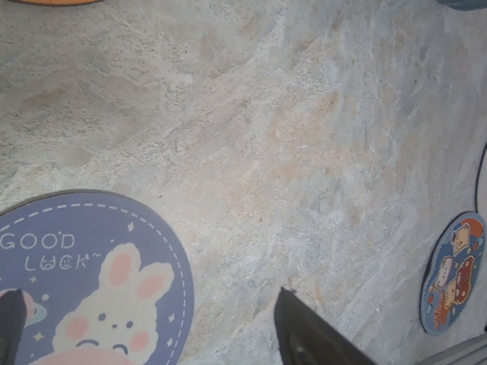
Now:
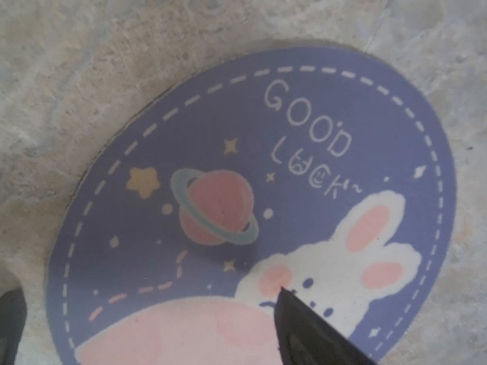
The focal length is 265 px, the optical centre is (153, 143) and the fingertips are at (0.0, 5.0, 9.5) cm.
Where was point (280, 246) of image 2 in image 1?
[67, 308]
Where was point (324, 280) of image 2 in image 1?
[112, 309]
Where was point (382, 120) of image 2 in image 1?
[86, 217]
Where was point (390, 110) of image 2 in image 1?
[87, 210]
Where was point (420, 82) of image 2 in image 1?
[101, 186]
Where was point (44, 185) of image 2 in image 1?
out of view
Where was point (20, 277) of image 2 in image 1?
out of view
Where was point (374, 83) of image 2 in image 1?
[67, 205]
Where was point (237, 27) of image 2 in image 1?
out of view
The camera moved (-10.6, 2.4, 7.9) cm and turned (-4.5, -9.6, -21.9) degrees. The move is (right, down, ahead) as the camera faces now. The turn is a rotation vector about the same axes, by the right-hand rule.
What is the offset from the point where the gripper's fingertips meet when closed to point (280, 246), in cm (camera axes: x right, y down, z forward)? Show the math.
In image 1: (67, 308)
Lens distortion: small
With the camera's turn undone = (67, 308) rotated by (4.5, 9.6, 21.9) degrees = (69, 242)
Disparity in x = 69 − 280 = -211 px
Pixels from centre = 69 − 153 = -84 px
Depth = (focal length × move right − pixels from centre × move ahead) ÷ disparity = (265 × (-10.6) − (-84) × 7.9) ÷ (-211) = (-2809 − (-663.6)) ÷ (-211) = -2145.4 ÷ (-211) = 10.2 cm
Right of the camera ≈ 4.9 cm
Down from the camera ≈ 3.7 cm
Offset = (right, down, depth) − fingertips = (4.9, 3.7, 10.2) − (0.0, 5.0, 9.5) = (4.9, -1.3, 0.7) cm
Between the fingers? maybe
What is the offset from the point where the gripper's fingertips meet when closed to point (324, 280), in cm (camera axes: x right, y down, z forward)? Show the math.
In image 1: (112, 309)
Lens distortion: small
With the camera's turn undone = (112, 309) rotated by (4.5, 9.6, 21.9) degrees = (106, 261)
Disparity in x = 106 − 324 = -218 px
Pixels from centre = 106 − 153 = -47 px
Depth = (focal length × move right − pixels from centre × move ahead) ÷ disparity = (265 × (-10.6) − (-47) × 7.9) ÷ (-218) = (-2809 − (-371.3)) ÷ (-218) = -2437.7 ÷ (-218) = 11.2 cm
Right of the camera ≈ 7.3 cm
Down from the camera ≈ 5.4 cm
Offset = (right, down, depth) − fingertips = (7.3, 5.4, 11.2) − (0.0, 5.0, 9.5) = (7.3, 0.4, 1.7) cm
Between the fingers? no
